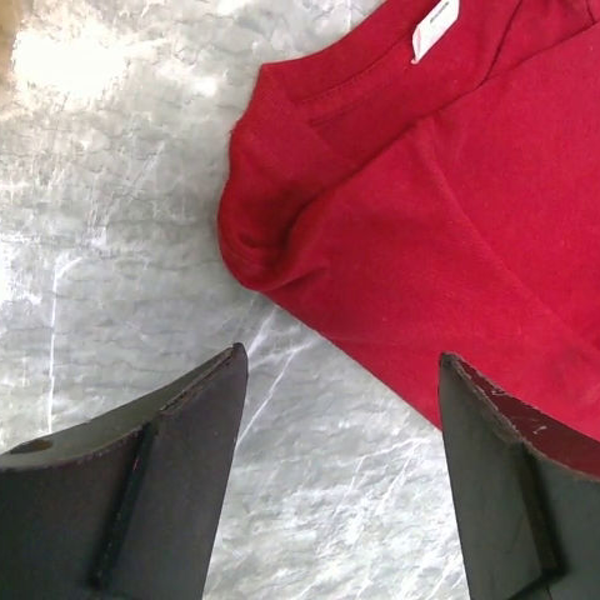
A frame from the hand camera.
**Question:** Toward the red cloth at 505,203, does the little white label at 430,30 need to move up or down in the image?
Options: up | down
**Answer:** down

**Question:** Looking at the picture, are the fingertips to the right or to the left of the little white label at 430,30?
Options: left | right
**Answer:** left

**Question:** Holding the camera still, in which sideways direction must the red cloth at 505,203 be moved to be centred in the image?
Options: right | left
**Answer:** left

